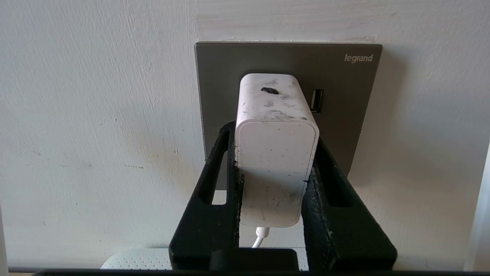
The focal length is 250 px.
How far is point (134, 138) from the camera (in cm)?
16.7
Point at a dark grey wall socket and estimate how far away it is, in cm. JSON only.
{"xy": [332, 68], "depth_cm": 12.8}
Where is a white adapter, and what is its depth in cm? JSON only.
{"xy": [276, 130], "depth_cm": 9.0}
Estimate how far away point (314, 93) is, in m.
0.135
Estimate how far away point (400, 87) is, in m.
0.142
